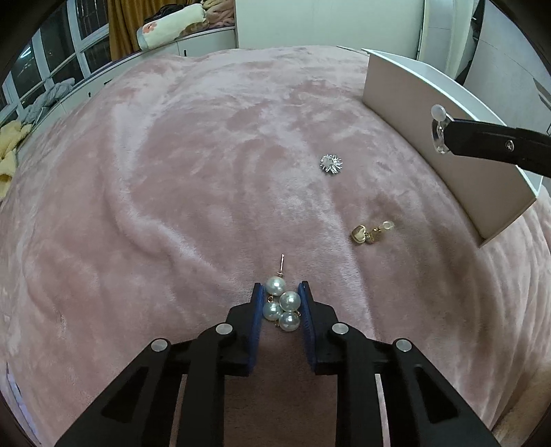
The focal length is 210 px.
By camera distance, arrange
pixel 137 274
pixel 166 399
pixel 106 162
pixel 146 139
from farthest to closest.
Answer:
1. pixel 146 139
2. pixel 106 162
3. pixel 137 274
4. pixel 166 399

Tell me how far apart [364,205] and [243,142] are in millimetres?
118

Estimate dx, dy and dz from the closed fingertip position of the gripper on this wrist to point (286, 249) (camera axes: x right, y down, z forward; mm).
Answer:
(6, -27, 1)

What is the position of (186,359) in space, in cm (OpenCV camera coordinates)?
(-3.3, 4.5, 6.3)

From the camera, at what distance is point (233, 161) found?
161 millimetres

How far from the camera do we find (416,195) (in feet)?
0.559

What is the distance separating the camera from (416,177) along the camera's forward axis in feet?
0.596

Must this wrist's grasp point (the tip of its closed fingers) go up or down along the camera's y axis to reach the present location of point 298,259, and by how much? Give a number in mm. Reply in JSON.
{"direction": "up", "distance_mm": 21}

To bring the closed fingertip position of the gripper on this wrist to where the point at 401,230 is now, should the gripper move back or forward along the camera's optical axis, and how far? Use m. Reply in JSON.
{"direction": "forward", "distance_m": 0.021}

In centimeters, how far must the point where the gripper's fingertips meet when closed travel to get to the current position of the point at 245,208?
5.9

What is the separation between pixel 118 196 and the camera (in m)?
0.131

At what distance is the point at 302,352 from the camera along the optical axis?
0.104 meters

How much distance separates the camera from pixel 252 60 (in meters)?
0.338

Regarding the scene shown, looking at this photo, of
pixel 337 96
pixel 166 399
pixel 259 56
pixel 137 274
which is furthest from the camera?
pixel 259 56

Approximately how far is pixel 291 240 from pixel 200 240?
58mm

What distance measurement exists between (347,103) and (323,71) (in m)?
0.148

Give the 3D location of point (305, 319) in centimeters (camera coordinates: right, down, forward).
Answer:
(1.3, 3.8, 9.0)

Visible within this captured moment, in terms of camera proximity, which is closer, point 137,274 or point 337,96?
point 137,274

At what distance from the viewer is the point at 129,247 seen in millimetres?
119

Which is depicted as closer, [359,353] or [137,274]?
[359,353]

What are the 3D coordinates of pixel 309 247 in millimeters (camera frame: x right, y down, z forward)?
(21, 7, 136)

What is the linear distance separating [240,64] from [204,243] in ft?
1.274

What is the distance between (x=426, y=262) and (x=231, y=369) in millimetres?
157

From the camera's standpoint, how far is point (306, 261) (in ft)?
0.426

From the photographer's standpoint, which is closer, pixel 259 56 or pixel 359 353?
pixel 359 353

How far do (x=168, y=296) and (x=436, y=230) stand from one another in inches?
8.57

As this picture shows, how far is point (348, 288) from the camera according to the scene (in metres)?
0.129
